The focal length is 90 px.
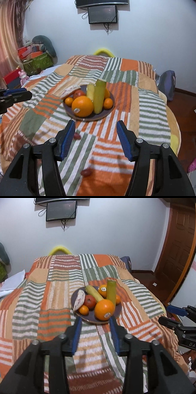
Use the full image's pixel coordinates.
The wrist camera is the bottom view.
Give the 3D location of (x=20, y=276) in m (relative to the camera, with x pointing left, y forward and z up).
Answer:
(0.680, 0.595, 0.173)

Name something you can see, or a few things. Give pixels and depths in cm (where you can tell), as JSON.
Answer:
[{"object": "bed", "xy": [24, 303], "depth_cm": 27.1}, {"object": "plate", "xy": [73, 298]}]

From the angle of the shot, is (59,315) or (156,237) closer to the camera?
(59,315)

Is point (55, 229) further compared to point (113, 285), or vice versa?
point (55, 229)

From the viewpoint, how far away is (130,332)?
286 mm

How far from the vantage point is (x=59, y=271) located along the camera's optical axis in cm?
48.5

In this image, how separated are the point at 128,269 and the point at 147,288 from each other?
512mm

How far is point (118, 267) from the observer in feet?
1.961

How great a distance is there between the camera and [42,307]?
295 millimetres

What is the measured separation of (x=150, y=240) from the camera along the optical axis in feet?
4.708

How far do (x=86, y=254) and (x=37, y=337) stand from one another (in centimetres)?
65.4

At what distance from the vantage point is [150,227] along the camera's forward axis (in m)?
1.214

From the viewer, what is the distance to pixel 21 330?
0.701ft

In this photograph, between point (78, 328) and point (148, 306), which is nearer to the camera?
point (78, 328)

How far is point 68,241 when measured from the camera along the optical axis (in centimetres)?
110.9

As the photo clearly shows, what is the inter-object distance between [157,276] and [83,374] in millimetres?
2358

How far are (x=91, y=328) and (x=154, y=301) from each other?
351 millimetres

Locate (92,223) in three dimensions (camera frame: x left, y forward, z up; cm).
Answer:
(7.3, 102.1, 103.2)
